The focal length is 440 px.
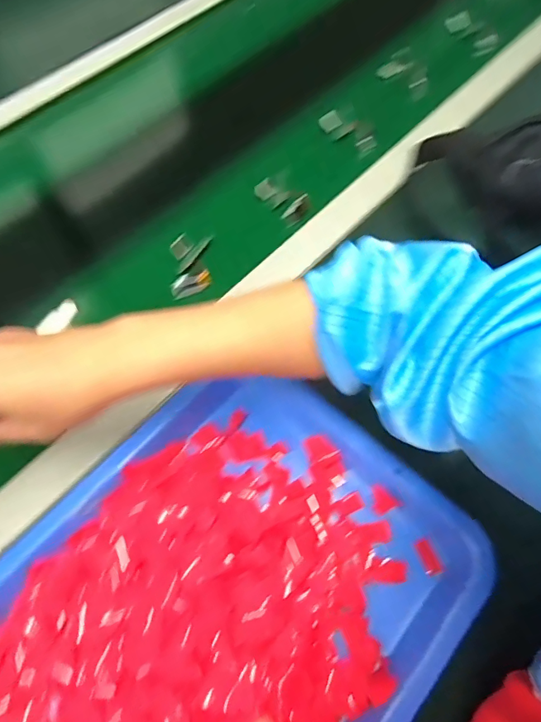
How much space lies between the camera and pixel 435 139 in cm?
46.6

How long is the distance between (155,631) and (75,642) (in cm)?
5.7

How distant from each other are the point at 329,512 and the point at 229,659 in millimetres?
119

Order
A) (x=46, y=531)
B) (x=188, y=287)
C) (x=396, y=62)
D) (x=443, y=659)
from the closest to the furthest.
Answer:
(x=443, y=659)
(x=46, y=531)
(x=188, y=287)
(x=396, y=62)

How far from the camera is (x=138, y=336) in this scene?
27.7 cm

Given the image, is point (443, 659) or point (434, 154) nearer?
point (443, 659)

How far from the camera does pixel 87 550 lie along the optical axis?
31.4 cm

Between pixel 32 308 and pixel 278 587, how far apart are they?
1.313 metres

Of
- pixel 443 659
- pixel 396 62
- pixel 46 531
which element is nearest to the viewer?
pixel 443 659

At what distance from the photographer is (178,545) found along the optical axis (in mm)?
311

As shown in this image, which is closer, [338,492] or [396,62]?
[338,492]

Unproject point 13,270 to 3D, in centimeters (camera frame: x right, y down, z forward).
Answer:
(-73.1, -25.6, 128.9)

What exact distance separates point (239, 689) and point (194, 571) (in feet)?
0.251

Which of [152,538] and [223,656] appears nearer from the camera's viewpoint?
[223,656]

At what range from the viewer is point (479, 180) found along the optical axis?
0.450 m

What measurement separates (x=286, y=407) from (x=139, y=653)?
20.3cm

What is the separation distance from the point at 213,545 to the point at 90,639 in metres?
0.101

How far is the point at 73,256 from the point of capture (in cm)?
136.6

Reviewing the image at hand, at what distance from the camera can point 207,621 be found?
283 millimetres

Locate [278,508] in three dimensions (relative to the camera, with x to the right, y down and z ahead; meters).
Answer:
(0.006, 0.113, 0.334)

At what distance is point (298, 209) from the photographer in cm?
48.1

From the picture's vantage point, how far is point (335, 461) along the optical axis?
1.149 ft

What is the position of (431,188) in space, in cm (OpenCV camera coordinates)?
(17.0, -18.2, 47.1)
